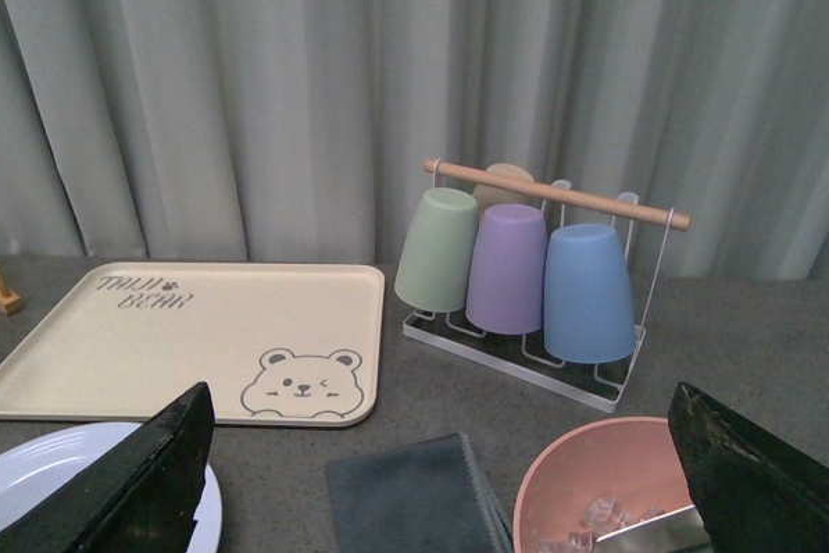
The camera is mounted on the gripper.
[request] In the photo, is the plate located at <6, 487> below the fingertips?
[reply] yes
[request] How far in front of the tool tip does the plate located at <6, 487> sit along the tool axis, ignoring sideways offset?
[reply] 19.8 centimetres
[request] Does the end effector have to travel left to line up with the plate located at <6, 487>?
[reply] yes
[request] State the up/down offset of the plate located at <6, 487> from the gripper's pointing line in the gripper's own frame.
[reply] down by 27.6 centimetres
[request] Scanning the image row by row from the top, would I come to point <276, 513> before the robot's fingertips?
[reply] no
